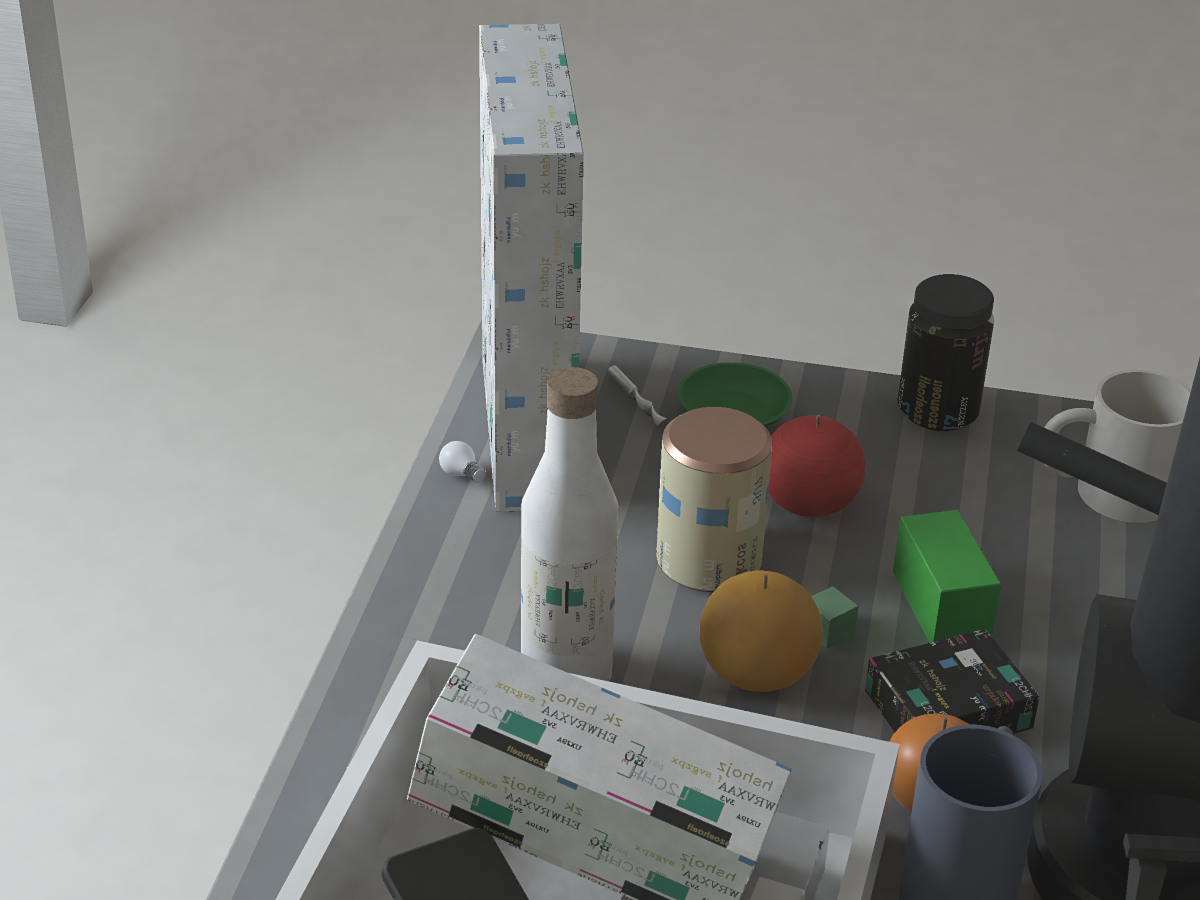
What distance separates the box near [527, 241] from the camera? Roughly is fine.

1.4 m

At what distance from the camera does the bottle near [570, 538] appear? Roughly is fine.

1.3 m

Need the closer of the spot at pixel [794, 151] and the spot at pixel [684, 798] to the camera.

the spot at pixel [684, 798]

I need to know: is the spot at pixel [811, 1] over 2 m from the camera?

yes

Estimate the distance from the camera to the spot at pixel [887, 783]. Roughly is fine.

1.2 m

What's the length of the vector from the box near [527, 241] to the spot at pixel [24, 643]? Roughly is fine.

1.2 m

